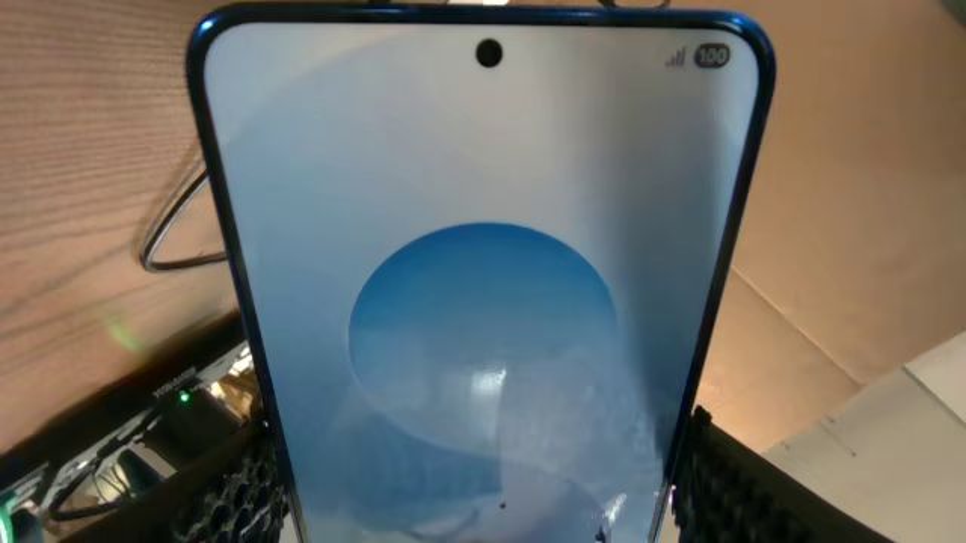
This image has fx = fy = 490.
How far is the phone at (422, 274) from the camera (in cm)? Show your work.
Physical size ≈ 7.6 cm
Endpoints: (233, 272), (723, 279)
Size in pixels = sqrt((723 - 233)^2 + (279 - 272)^2) = 490 px
Distance from the camera = focal length * physical size / size in pixels = 490 * 7.6 / 490 = 7.6 cm
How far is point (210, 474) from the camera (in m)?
0.070
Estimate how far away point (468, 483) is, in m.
0.093
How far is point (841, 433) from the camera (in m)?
2.623
